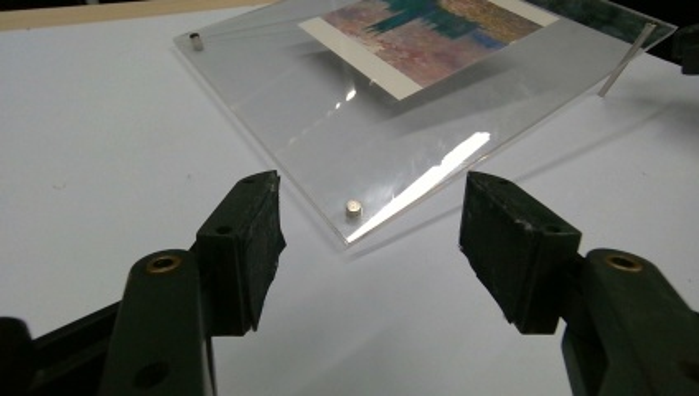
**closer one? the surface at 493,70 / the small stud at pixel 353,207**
the small stud at pixel 353,207

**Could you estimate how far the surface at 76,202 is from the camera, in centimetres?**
The depth is 17.9 cm.

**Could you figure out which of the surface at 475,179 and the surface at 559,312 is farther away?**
Looks like the surface at 475,179.

